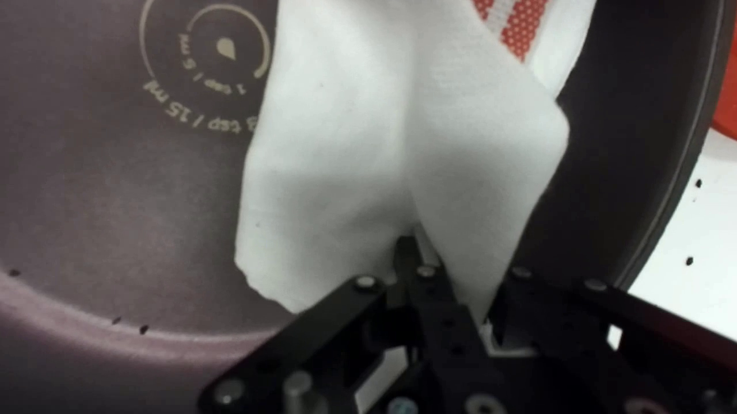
**Question:** Please tell me the depth of the point at 228,180 as seen from the camera. In centimetres, please. Return JSON.
**Answer:** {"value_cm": 16.5}

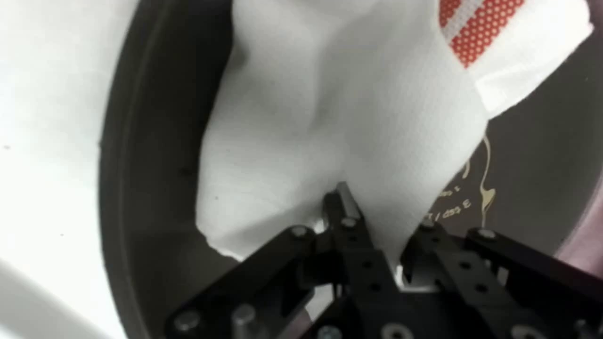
**Question:** Please tell me the depth of the point at 258,225 as seen from the camera. In centimetres, please. Return JSON.
**Answer:** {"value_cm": 15.5}

